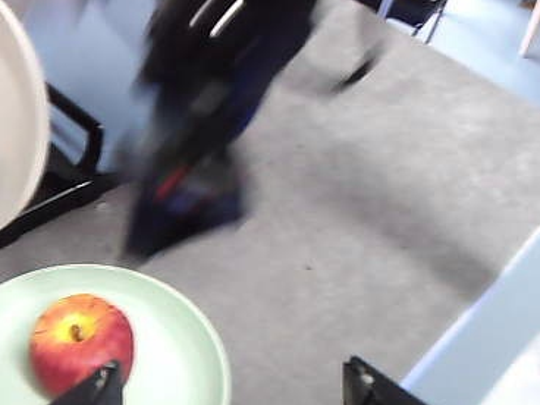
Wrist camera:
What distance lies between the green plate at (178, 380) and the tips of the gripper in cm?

37.3

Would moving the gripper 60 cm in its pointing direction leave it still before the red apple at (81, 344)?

no

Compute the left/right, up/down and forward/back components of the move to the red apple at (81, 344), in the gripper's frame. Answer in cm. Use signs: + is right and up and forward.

[-10.1, -14.3, 27.6]

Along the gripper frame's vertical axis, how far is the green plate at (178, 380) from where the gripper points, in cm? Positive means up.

-19.5

